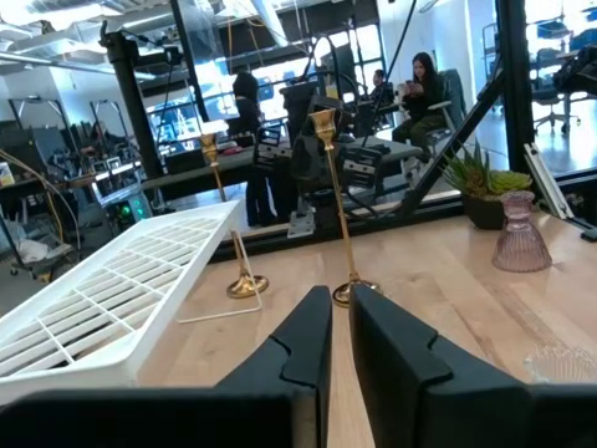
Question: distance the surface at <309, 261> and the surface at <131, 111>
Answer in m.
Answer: 0.753 m.

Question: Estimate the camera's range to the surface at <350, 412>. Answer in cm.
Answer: 33.5 cm.

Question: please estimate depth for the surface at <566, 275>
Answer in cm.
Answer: 46.0 cm.

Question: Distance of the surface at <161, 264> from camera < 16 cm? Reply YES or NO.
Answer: NO.

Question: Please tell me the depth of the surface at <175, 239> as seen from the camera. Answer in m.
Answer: 0.422 m.

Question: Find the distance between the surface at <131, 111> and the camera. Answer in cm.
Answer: 111.8 cm.

